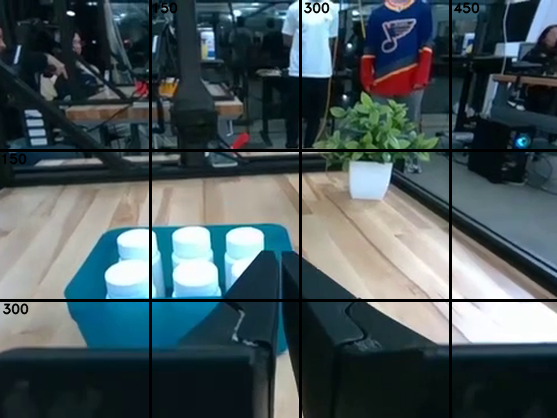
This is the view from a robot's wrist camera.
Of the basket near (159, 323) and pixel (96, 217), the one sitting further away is pixel (96, 217).
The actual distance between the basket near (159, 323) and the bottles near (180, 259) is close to 6 centimetres.
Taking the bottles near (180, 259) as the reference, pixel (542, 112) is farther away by 285 centimetres.
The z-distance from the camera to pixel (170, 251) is 39 centimetres.
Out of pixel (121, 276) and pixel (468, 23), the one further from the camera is pixel (468, 23).
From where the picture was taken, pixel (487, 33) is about 379 centimetres away.
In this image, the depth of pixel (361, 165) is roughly 61 centimetres.
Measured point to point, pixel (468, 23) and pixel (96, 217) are 442 centimetres apart.
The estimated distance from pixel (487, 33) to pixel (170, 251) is 438 centimetres.
